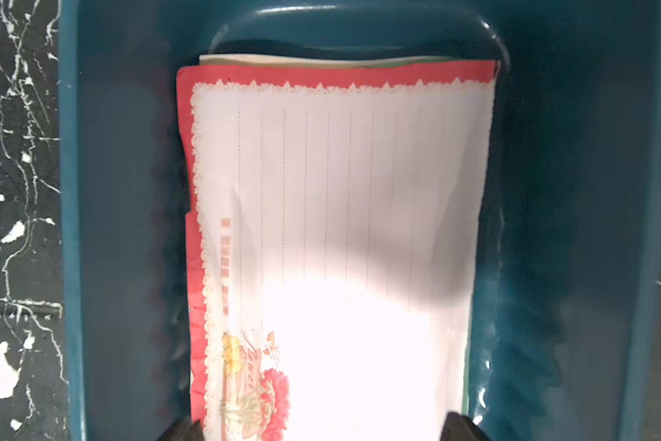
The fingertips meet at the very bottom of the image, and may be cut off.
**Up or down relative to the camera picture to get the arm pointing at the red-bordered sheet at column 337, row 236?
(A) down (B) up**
(B) up

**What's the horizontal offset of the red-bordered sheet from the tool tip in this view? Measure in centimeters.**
Right by 0.4 cm

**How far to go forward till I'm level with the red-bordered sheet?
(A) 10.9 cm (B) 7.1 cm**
(B) 7.1 cm

